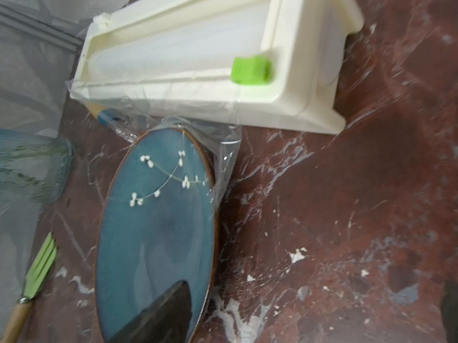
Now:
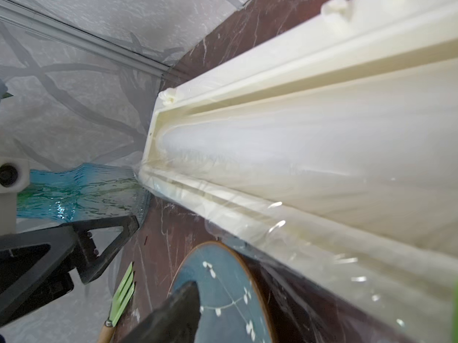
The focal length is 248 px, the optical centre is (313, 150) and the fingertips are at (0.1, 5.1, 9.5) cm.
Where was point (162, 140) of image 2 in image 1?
[95, 61]
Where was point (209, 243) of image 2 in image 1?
[147, 134]
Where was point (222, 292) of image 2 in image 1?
[159, 175]
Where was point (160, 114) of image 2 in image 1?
[93, 39]
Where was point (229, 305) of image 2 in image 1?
[167, 181]
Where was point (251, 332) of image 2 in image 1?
[187, 184]
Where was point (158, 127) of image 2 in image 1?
[91, 52]
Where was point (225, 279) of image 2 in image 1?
[161, 161]
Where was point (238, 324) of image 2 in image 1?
[175, 188]
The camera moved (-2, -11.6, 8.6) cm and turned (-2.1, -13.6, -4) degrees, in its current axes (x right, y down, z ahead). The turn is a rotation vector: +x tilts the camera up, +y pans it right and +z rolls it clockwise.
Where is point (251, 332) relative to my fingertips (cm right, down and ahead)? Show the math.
Match in image 1: (187, 184)
Lens distortion: small
Without the rotation = (187, 184) rotated by (2.1, 13.6, 4) degrees = (253, 166)
Shift in y = 166 - 332 = -166 px
Pixels from centre = 166 - 150 = 16 px
Depth = (focal length * move down - pixels from centre * move ahead) / shift = (248 * (-11.6) - 16 * 8.6) / (-166) = (-2876.8 - 137.6) / (-166) = -3014.4 / (-166) = 18.2 cm
Right of the camera ≈ -4.5 cm
Down from the camera ≈ 12.5 cm
From the fingertips = (right, down, depth) - fingertips = (-4.5, 12.5, 18.2) - (0.1, 5.1, 9.5) = (-4.6, 7.4, 8.7) cm
Is that point where the fingertips would close? no
